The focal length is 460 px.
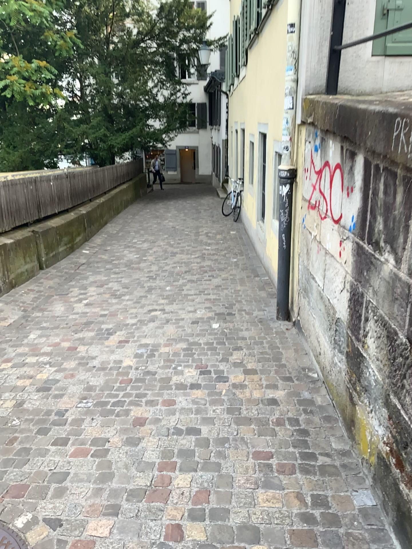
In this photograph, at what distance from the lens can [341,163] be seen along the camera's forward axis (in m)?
2.54

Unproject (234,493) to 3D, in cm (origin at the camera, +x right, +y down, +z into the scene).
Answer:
(13, 102, 207)

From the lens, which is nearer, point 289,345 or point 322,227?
point 322,227

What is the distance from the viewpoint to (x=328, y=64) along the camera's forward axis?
340 cm

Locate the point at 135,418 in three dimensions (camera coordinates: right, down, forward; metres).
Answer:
(-0.42, 0.89, 2.71)

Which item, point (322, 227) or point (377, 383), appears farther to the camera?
point (322, 227)

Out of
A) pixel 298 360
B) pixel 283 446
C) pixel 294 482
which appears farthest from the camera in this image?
pixel 298 360

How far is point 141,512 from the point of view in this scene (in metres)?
1.97

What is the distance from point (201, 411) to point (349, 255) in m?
1.27

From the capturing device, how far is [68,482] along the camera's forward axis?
7.18ft

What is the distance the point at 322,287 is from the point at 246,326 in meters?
1.12

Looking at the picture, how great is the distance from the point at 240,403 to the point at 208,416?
9.7 inches

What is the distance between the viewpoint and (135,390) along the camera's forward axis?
3.05 m

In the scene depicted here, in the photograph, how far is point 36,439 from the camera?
2531mm

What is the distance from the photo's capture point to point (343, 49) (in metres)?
3.38

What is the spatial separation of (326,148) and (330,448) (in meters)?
1.86

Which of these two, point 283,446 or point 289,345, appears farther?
point 289,345

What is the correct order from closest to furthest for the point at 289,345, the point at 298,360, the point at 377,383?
the point at 377,383
the point at 298,360
the point at 289,345

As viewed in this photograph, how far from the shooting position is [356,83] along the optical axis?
11.2ft

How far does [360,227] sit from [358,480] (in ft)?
3.90

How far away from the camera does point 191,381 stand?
10.3ft

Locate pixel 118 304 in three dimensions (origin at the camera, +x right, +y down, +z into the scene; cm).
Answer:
(-92, 38, 484)

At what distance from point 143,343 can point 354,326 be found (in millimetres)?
1993
